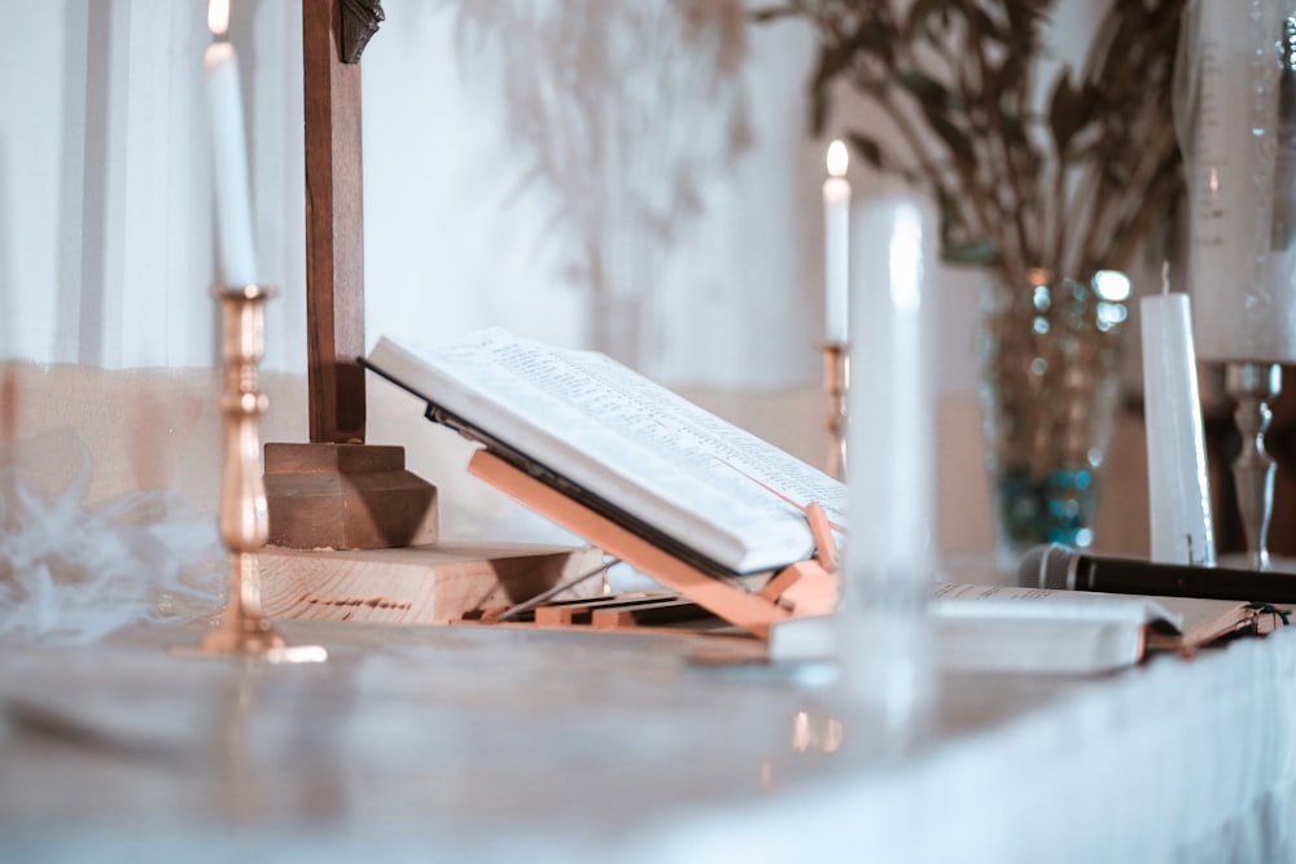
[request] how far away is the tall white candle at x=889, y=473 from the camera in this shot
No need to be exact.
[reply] 904 millimeters
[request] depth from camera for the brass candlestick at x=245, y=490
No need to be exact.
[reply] 1126 millimeters
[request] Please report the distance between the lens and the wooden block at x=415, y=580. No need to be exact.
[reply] 1302 millimeters
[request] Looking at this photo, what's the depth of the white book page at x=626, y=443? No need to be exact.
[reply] 1278 millimeters
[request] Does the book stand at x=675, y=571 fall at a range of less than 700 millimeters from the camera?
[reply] No
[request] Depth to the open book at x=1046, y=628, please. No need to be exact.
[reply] 1069 millimeters
